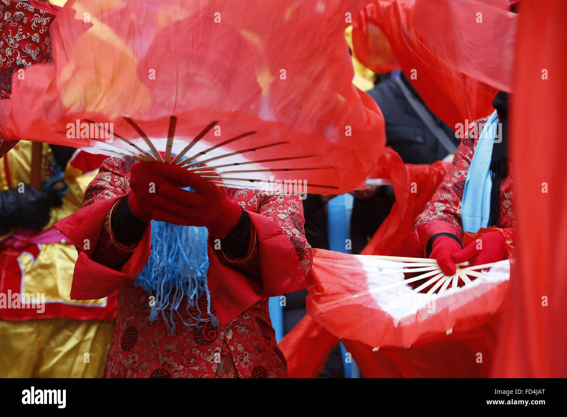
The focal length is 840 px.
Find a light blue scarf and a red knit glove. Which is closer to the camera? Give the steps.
Light blue scarf: pixel (177, 272), depth ~ 162.6 cm
Red knit glove: pixel (197, 205), depth ~ 140.7 cm
Depths: 140.7 < 162.6
Closer: red knit glove
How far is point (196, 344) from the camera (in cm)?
163.5
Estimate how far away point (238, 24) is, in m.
1.23
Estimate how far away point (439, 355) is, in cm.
183.7
